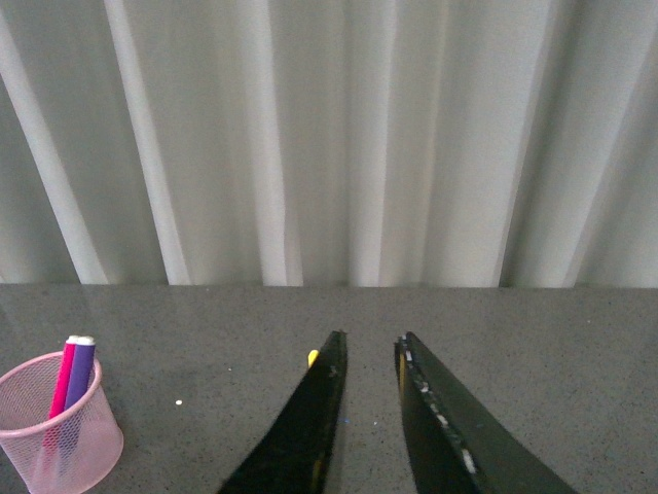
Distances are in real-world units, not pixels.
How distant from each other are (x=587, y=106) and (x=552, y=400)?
0.37 meters

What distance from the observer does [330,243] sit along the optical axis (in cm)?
66.8

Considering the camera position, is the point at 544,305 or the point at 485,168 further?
the point at 544,305

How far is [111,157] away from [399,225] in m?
0.44

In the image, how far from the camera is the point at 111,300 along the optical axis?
0.62 m

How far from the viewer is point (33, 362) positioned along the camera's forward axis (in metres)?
0.36

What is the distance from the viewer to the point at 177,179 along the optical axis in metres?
0.56

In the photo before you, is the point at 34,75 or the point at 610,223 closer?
the point at 34,75

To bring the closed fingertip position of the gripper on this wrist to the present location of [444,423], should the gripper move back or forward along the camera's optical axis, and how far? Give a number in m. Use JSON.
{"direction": "back", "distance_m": 0.032}

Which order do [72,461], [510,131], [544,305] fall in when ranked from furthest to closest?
1. [544,305]
2. [510,131]
3. [72,461]

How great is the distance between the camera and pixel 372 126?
1.760 feet

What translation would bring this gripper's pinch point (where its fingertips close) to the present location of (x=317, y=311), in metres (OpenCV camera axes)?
(-0.026, 0.064, 0.498)

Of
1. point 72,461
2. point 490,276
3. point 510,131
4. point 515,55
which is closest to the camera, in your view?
point 72,461

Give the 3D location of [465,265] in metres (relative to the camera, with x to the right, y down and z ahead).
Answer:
(0.216, 0.021, 0.650)

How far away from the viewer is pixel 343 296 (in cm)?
63.1

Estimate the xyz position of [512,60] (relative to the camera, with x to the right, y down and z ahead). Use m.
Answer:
(0.219, -0.229, 0.485)

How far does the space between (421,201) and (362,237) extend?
0.343 ft

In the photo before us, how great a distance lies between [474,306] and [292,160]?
0.34m

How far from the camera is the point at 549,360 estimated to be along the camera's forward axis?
1.634 ft

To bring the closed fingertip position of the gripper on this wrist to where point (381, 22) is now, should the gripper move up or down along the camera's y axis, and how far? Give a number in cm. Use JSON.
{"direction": "up", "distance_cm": 28.9}

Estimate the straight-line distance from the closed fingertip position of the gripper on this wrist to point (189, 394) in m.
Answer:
0.41

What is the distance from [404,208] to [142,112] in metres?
0.38

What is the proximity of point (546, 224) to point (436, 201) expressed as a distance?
0.17 m

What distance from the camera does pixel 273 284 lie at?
0.67 meters

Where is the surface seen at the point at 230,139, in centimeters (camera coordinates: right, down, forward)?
(-14.2, -16.2, 58.9)

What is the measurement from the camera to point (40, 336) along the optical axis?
549 millimetres
